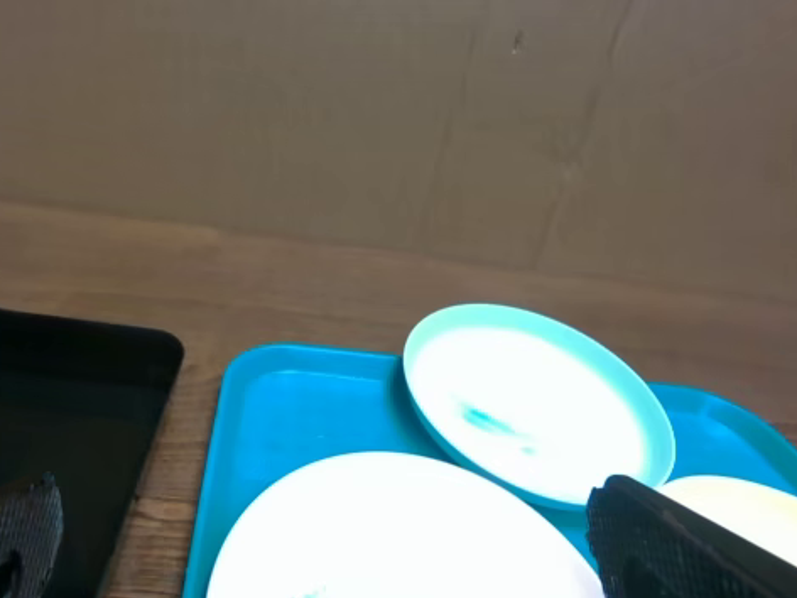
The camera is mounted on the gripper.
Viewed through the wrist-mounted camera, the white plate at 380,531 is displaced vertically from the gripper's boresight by 163 mm down.
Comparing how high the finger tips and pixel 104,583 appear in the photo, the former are higher.
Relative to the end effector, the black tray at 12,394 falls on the left.
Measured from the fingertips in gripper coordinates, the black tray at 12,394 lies 193 mm to the left, 123 mm down and 204 mm forward.
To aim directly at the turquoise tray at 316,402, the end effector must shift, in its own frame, down.
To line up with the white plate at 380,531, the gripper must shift right.
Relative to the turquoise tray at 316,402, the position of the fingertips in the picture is lower.
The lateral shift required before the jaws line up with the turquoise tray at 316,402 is 8 mm to the left.
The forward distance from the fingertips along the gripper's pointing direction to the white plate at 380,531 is 138 mm.
